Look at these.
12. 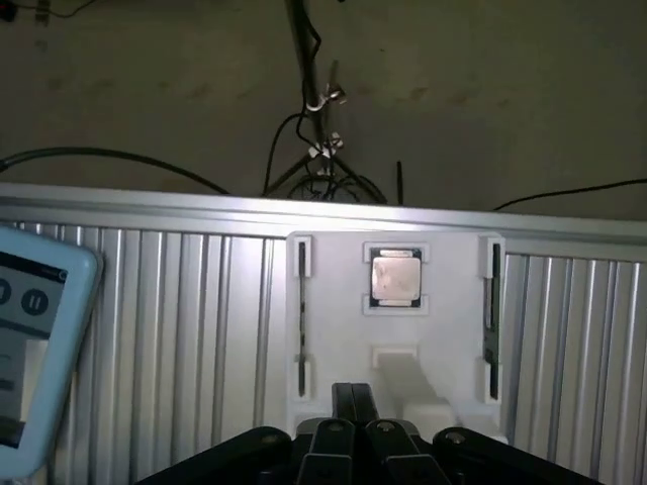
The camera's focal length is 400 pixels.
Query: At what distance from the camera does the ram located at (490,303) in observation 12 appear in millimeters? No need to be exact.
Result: 346 mm
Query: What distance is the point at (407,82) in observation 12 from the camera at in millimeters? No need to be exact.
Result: 1236 mm
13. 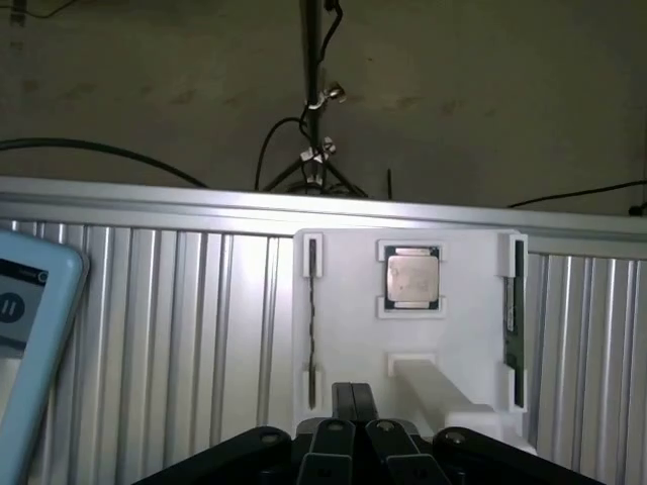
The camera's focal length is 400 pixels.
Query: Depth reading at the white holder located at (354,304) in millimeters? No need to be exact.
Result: 338 mm
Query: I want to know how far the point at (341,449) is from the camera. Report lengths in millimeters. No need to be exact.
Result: 97 mm
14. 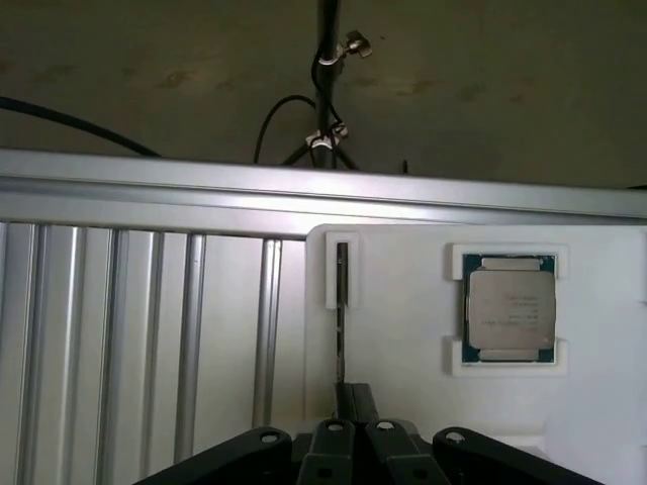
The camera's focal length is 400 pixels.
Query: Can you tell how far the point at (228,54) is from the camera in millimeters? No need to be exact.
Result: 1090 mm
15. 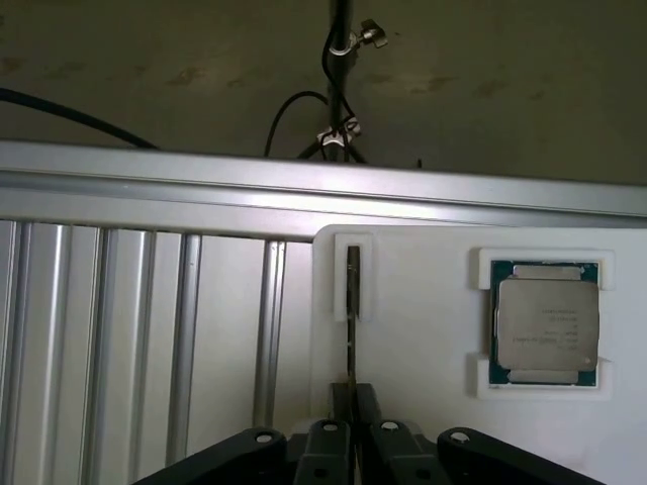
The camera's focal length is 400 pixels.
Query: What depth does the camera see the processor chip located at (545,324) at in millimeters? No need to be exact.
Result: 165 mm
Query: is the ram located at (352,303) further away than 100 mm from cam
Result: Yes
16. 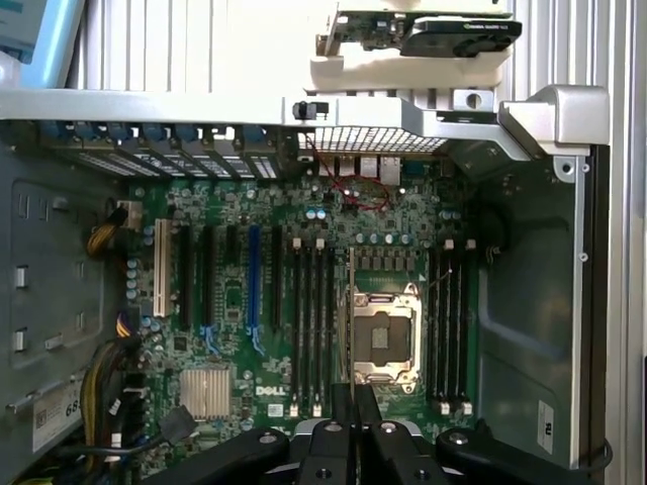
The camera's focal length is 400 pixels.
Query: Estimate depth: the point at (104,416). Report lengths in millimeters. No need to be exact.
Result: 285 mm
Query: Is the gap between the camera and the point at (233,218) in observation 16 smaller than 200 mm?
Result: No
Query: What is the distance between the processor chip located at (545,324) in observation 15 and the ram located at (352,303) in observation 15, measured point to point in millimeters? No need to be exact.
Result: 82 mm
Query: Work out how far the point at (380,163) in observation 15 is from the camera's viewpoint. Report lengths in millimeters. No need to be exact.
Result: 1048 mm
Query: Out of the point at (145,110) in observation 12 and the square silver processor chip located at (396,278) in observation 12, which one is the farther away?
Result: The point at (145,110) in observation 12
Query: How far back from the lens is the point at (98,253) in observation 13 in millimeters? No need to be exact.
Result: 341 mm
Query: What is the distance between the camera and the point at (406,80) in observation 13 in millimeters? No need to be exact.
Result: 1242 mm
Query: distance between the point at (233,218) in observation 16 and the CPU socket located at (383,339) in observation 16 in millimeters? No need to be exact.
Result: 177 mm
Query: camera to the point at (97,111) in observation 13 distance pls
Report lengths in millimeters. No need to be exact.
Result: 1204 mm
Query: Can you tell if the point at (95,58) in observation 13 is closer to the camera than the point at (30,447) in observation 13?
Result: No
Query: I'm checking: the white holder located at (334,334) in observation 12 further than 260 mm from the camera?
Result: Yes
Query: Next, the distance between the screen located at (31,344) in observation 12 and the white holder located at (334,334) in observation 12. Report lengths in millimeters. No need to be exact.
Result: 271 mm
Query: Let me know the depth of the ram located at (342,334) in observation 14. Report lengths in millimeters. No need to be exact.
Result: 186 mm
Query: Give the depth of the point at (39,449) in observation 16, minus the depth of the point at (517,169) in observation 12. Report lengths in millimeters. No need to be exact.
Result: -954 mm
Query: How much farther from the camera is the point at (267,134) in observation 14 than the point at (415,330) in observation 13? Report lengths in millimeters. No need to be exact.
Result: 736 mm
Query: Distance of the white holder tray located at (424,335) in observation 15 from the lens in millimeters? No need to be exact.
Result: 178 mm
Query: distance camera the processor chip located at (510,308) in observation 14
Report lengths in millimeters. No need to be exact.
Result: 189 mm
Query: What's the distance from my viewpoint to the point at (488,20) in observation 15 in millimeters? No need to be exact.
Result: 1081 mm
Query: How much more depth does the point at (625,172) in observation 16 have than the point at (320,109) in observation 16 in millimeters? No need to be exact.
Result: 181 mm
